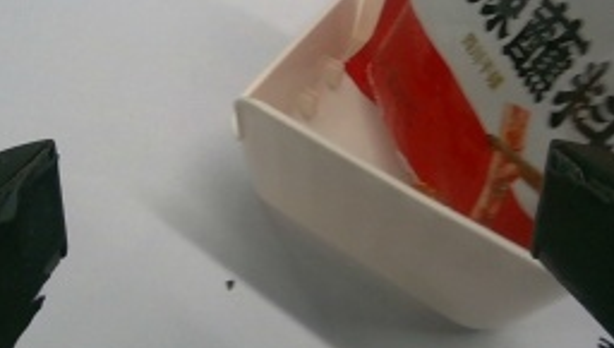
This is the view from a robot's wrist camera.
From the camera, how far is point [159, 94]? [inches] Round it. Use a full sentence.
From where the picture was taken, point [159, 94] is about 11 inches away.
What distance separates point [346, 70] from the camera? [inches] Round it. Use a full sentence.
Point [346, 70] has a depth from the camera of 11 inches.
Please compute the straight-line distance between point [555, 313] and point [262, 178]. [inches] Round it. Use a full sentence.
A straight line from point [555, 313] to point [262, 178] would be 5 inches long.
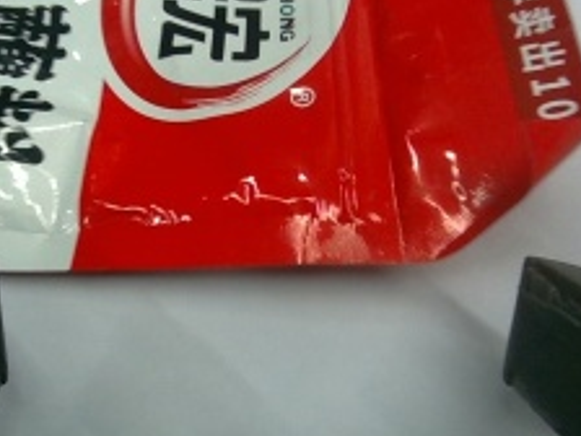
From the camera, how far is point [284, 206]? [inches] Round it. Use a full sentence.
From where the picture was taken, point [284, 206] is about 5 inches away.
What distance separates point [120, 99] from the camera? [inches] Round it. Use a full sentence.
Point [120, 99] has a depth from the camera of 5 inches.
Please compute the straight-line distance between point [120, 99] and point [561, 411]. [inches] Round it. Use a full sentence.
A straight line from point [120, 99] to point [561, 411] would be 4 inches long.
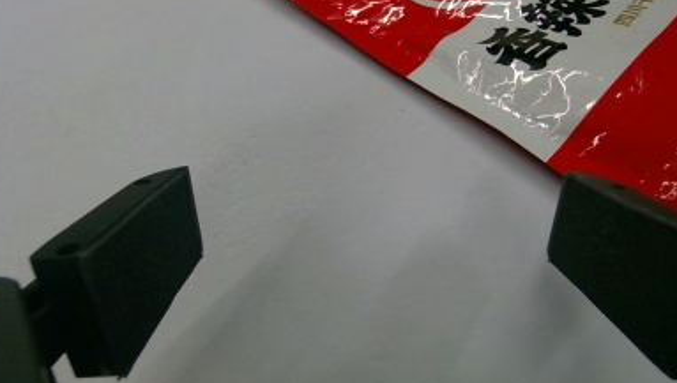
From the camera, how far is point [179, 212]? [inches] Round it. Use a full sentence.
From where the picture was taken, point [179, 212] is about 3 inches away.
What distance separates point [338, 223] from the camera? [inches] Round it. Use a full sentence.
Point [338, 223] has a depth from the camera of 5 inches.
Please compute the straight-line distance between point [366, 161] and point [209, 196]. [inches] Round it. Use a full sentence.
A straight line from point [366, 161] to point [209, 196] would be 2 inches long.
